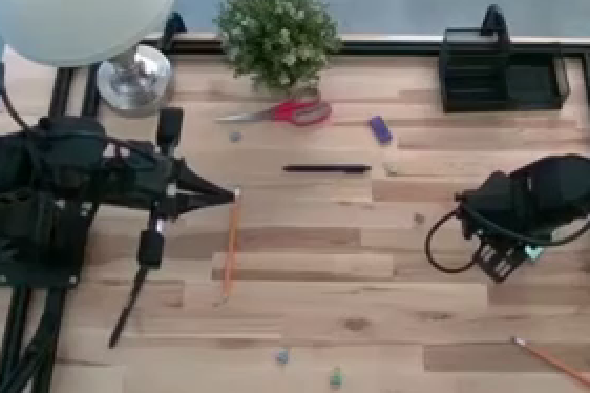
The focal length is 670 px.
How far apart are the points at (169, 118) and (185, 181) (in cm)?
7.7
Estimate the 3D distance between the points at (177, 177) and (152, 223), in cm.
6.1
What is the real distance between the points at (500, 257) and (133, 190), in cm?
50.3
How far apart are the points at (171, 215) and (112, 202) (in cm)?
6.9
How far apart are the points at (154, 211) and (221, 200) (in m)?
0.079
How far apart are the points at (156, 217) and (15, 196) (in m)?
0.153
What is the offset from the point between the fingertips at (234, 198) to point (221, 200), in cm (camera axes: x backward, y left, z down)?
1.3, 1.3, 0.2
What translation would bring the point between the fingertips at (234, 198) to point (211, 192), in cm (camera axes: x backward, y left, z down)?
1.1, 2.6, -0.8
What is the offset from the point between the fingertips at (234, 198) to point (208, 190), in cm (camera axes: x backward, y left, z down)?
1.7, 2.8, -1.1
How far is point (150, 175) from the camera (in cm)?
71.7
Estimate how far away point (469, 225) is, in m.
0.839
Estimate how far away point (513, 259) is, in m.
0.922
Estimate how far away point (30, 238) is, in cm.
89.6
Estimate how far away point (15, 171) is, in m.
0.731
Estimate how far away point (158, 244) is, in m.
0.752
